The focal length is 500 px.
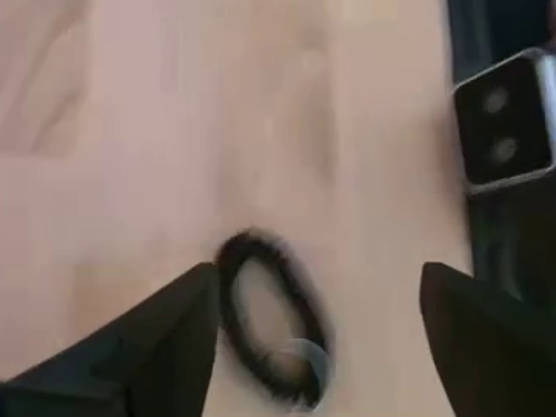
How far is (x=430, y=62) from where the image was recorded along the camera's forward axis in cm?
21.4

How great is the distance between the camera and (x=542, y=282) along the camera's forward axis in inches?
7.56

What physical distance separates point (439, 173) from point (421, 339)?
0.067 meters

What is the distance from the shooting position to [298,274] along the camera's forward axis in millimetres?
175

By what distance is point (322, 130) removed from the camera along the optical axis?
192 millimetres

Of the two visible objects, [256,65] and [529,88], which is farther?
[256,65]

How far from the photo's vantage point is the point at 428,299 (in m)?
0.104

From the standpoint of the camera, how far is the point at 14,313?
14.9 cm

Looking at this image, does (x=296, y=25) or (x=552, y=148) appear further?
(x=296, y=25)

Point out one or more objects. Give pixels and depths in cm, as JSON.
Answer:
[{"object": "black spring keychain", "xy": [273, 316], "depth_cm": 17.1}]

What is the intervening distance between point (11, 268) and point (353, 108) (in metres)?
0.134

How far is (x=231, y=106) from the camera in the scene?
0.183m

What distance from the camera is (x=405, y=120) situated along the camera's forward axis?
20.5cm

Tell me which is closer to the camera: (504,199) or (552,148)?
(552,148)

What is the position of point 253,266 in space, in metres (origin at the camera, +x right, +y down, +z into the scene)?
(-0.008, 0.020, 0.171)

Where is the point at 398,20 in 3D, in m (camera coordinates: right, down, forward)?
(0.052, -0.081, 0.214)

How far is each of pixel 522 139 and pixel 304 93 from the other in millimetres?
80

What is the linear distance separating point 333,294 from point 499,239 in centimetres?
7.1
